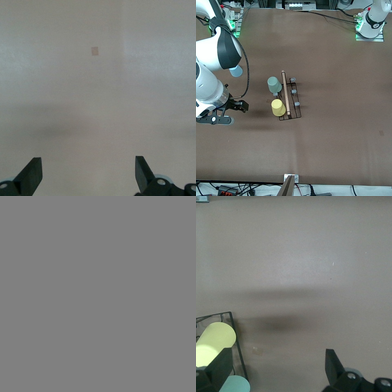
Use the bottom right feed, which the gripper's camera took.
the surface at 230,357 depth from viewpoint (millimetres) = 144
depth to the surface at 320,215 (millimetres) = 421
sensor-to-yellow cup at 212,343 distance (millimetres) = 310
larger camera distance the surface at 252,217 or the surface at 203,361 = surface at 252,217
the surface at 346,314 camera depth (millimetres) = 449
